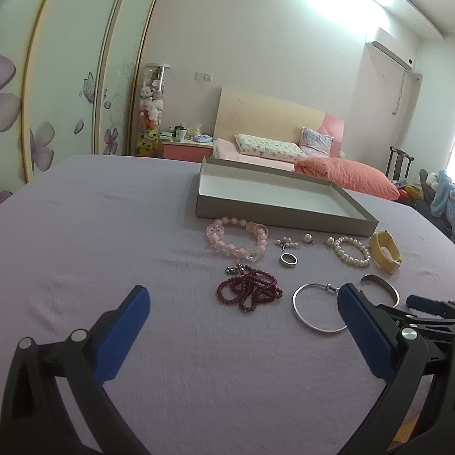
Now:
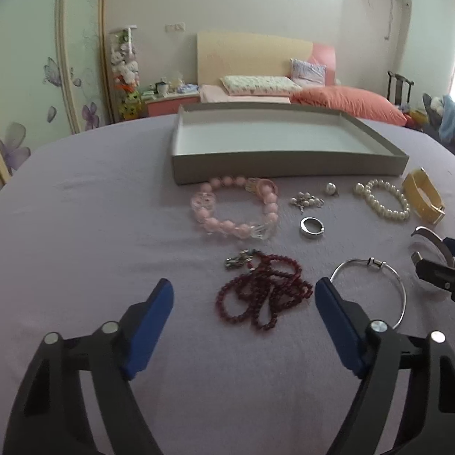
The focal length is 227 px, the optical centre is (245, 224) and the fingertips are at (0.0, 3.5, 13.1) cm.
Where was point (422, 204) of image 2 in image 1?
[381, 256]
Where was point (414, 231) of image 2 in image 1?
[364, 276]
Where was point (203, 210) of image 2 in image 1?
[215, 235]
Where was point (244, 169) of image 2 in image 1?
[247, 215]
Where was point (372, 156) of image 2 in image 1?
[348, 218]
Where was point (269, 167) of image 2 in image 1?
[266, 216]
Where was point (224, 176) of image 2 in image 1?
[232, 217]
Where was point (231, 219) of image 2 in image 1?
[233, 244]
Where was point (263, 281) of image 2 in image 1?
[249, 283]
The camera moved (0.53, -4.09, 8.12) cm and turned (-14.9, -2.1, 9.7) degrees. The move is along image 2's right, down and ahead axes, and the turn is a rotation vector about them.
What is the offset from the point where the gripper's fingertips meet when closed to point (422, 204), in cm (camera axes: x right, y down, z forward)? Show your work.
Same point in image 1: (381, 256)
Lens distortion: too large to triangulate
Estimated depth ≈ 21.1 cm
Right of the camera ≈ 21.5 cm
Down from the camera ≈ -2.5 cm
Offset = (right, down, depth) - fingertips = (21.5, -2.5, 21.1) - (0.0, 3.5, 13.1) = (21.5, -6.0, 8.0) cm
Is that point where the fingertips would close? no
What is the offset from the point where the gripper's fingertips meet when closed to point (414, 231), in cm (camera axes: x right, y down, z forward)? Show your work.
Same point in image 1: (364, 276)
Lens distortion: too large to triangulate
Estimated depth ≈ 18.8 cm
Right of the camera ≈ 17.7 cm
Down from the camera ≈ 0.7 cm
Offset = (right, down, depth) - fingertips = (17.7, 0.7, 18.8) - (0.0, 3.5, 13.1) = (17.7, -2.8, 5.7) cm
Is that point where the fingertips would close? no
